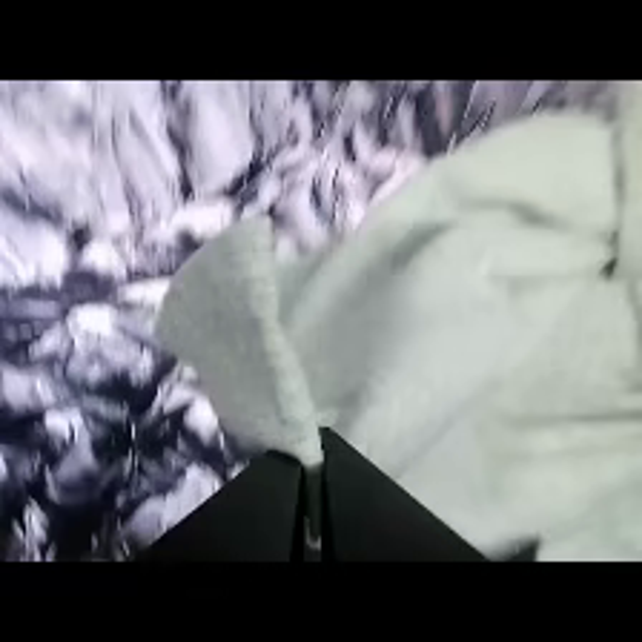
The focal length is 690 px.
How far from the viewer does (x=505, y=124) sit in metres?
0.51

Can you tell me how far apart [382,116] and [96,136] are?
19.3cm

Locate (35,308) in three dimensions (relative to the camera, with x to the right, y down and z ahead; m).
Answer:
(-0.139, -0.013, 0.363)

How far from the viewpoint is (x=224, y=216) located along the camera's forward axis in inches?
16.34

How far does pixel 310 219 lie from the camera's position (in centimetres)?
44.0

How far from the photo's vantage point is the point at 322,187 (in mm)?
445

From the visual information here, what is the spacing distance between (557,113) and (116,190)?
35.2 centimetres

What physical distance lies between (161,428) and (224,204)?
0.14m

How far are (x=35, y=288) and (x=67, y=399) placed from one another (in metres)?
0.06

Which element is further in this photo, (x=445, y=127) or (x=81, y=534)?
(x=445, y=127)

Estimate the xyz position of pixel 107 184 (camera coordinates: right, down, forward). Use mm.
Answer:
(-108, -83, 385)

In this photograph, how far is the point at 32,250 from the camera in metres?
0.36

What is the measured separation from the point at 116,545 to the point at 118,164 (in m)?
0.21

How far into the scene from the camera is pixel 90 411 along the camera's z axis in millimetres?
374

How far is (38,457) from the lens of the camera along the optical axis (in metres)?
0.36

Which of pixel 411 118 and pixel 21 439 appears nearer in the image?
pixel 21 439

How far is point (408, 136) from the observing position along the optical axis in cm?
47.6

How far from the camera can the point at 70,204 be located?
0.38m

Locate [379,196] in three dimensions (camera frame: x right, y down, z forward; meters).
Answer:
(0.053, -0.092, 0.462)

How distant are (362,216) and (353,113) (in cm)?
7.0
